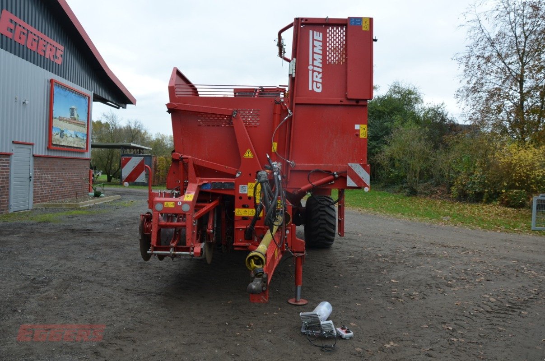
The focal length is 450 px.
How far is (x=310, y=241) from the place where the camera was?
8258 mm

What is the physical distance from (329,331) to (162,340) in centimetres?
153

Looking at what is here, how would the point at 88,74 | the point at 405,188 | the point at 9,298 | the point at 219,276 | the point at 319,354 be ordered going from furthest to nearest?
the point at 405,188, the point at 88,74, the point at 219,276, the point at 9,298, the point at 319,354

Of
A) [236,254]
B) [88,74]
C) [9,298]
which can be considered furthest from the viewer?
[88,74]

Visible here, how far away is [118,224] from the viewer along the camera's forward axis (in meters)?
11.3

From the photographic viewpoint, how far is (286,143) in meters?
5.79

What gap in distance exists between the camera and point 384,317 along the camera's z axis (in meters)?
4.84

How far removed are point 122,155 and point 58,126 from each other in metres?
10.3

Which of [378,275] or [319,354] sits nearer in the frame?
[319,354]

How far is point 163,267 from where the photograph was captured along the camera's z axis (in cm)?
686

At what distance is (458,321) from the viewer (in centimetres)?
481

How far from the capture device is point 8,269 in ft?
20.6

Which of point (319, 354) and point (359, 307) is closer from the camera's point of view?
point (319, 354)

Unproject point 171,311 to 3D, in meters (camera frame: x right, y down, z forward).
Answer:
(-1.09, 1.42, 4.84)

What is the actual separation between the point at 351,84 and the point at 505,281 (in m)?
3.75

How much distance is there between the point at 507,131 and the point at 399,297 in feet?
52.5

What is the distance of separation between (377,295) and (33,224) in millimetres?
8772

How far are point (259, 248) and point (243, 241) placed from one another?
1.28 m

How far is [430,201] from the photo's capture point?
21469mm

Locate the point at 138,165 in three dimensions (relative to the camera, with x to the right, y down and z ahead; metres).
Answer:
(-1.76, -0.20, 5.86)

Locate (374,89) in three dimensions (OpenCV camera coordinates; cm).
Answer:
(978, -873, 4259)

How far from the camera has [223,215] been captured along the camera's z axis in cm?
605

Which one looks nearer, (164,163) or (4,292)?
(4,292)
